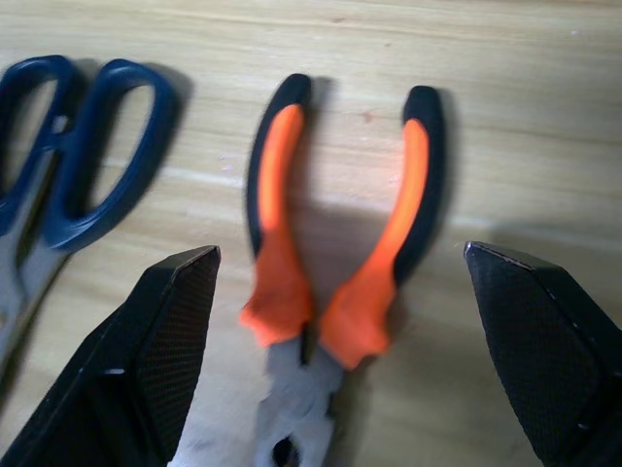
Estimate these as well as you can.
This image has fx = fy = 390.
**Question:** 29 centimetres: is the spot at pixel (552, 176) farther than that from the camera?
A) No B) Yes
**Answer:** A)

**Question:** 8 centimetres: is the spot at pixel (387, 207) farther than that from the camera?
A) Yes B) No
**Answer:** A)

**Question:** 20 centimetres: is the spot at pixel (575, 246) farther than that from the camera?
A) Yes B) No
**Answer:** B)

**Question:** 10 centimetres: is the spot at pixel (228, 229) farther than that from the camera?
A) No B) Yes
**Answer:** B)

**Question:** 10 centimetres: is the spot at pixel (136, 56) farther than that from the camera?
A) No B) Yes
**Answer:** B)

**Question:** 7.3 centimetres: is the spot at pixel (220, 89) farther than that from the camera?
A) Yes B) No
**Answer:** A)

